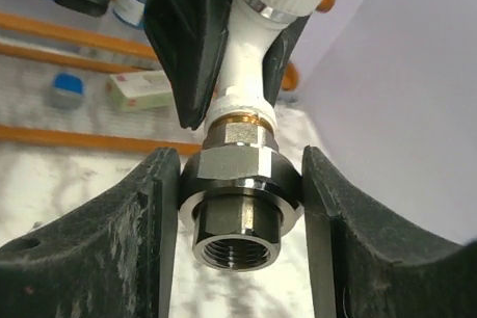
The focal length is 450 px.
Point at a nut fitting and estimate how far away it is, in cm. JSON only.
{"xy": [240, 208], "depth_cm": 12.9}
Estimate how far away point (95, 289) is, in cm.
7.1
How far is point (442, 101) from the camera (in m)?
0.75
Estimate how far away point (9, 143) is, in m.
0.57
